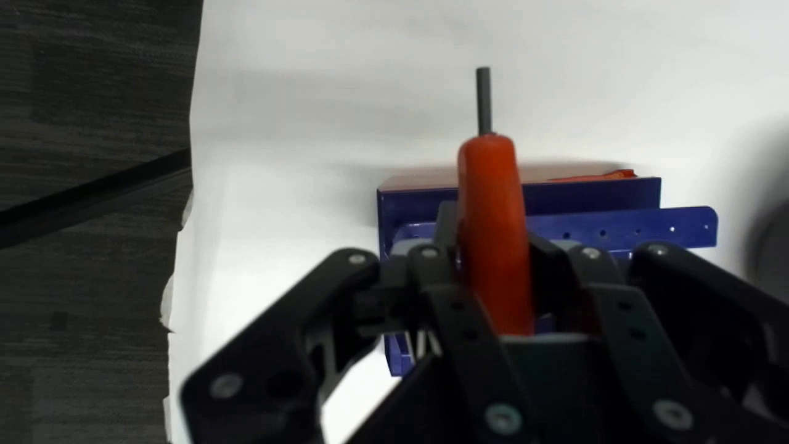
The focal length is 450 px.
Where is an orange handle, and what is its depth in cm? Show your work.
Location: (491, 210)
Edges: (459, 239), (525, 232)
Size in the image = sqrt((525 - 459)^2 + (239 - 232)^2) = 66 px
Real size ≈ 2.0 cm
Distance = focal length * real size / size in the image = 450 * 2.0 / 66 = 13.6 cm
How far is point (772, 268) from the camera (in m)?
0.35
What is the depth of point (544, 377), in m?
0.09
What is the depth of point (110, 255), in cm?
104.6
